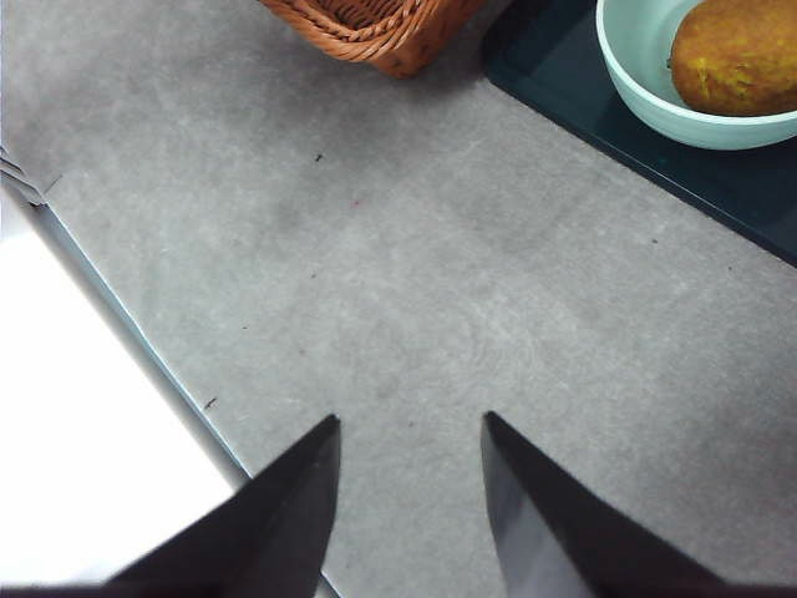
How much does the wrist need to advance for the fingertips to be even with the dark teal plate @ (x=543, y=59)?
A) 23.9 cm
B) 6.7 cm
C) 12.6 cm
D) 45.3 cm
A

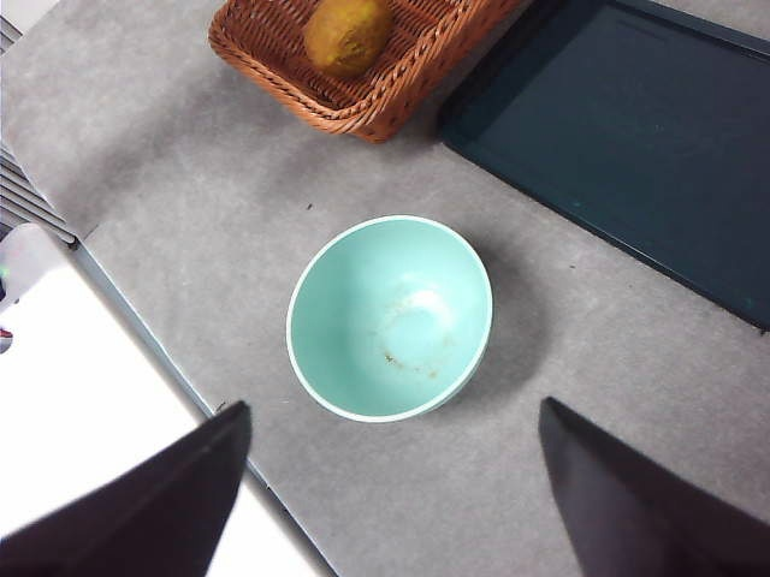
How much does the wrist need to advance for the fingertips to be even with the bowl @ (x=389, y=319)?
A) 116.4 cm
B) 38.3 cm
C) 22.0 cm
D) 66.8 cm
C

